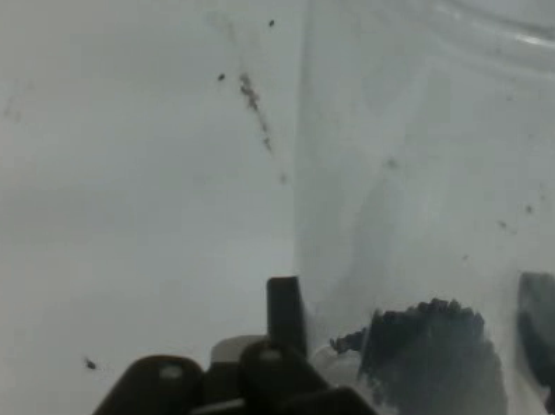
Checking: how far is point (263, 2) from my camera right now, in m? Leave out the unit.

0.362

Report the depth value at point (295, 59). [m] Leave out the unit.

0.341

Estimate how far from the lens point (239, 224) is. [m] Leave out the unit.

0.298

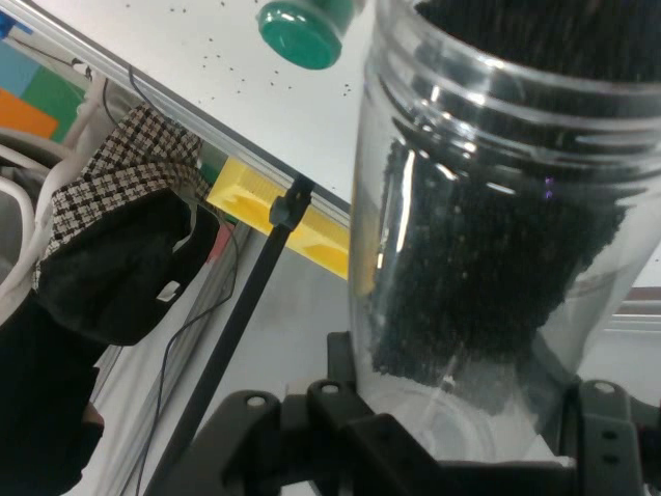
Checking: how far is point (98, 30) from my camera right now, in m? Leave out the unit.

0.569

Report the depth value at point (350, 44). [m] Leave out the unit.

0.428

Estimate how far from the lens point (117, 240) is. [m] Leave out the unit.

1.178

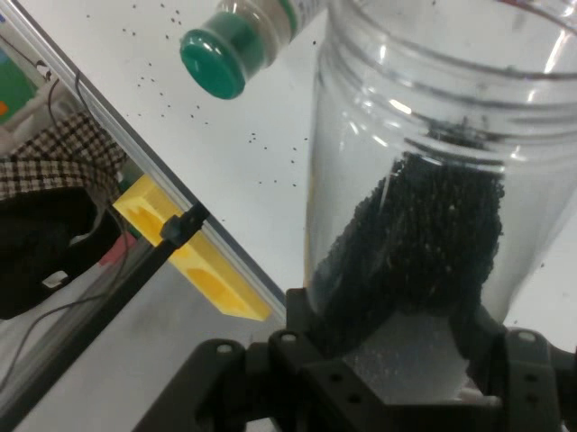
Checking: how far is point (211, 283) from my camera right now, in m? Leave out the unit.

0.990

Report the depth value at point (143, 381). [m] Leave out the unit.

1.508

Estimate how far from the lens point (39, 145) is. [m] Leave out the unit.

1.176

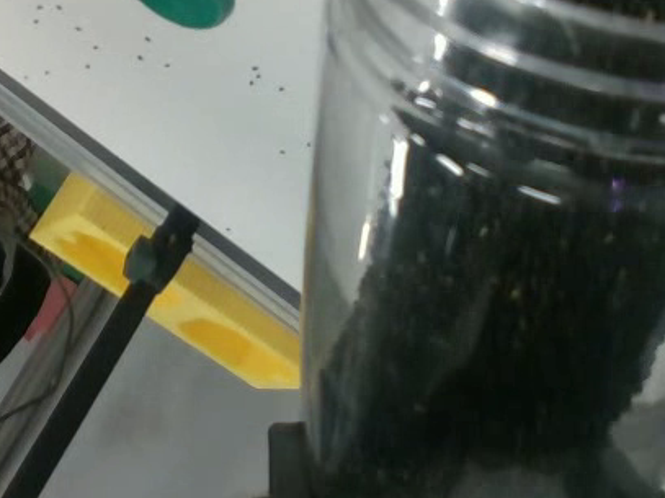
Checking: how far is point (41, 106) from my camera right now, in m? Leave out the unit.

0.775

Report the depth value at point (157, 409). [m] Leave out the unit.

1.758

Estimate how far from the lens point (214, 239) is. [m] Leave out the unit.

0.840

